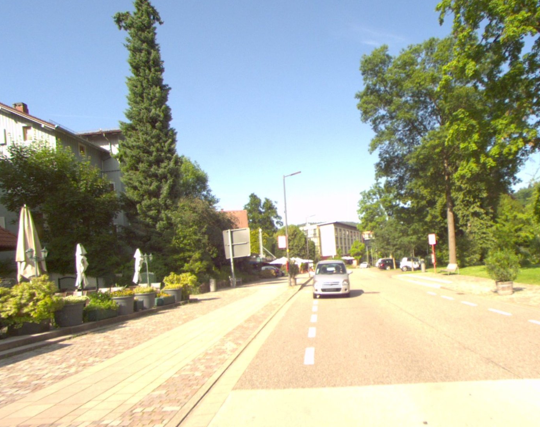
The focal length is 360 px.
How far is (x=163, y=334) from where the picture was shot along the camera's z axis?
942cm

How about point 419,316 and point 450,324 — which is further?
point 419,316

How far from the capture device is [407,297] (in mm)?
14109

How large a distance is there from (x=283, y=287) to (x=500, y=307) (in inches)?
591

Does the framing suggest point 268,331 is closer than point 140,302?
Yes

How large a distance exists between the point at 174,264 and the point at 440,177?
2177 cm

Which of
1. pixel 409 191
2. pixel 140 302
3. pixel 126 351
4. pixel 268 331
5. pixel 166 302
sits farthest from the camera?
pixel 409 191

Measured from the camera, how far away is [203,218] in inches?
1279

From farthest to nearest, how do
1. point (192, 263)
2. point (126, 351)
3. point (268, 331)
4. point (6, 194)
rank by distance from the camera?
point (6, 194) > point (192, 263) > point (268, 331) > point (126, 351)

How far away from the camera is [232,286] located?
2717 centimetres

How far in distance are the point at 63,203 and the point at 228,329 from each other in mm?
16749

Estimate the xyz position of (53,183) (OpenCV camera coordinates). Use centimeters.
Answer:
(-1238, -147, 2321)

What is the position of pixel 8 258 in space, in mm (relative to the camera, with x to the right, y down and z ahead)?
(-16857, 3217, 25741)

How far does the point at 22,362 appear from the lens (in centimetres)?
752

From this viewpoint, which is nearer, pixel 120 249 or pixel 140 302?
pixel 140 302

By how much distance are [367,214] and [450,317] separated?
2547 inches

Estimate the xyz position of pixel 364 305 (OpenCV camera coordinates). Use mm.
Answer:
(3530, 3374, 12358)

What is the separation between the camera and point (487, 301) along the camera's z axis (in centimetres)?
1152

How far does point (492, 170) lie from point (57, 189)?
2994 centimetres

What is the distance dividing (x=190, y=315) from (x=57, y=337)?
14.6 ft

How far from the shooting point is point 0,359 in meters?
7.58

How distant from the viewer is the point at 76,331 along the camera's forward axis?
9795 millimetres

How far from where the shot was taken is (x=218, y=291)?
23.3m
